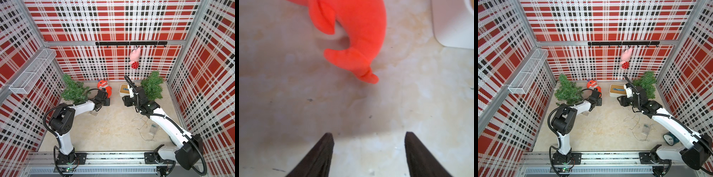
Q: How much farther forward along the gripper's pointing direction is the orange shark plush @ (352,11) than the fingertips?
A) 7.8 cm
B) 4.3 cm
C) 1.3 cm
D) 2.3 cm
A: A
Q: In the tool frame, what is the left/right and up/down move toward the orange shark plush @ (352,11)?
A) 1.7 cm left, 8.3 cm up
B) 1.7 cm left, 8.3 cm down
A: A
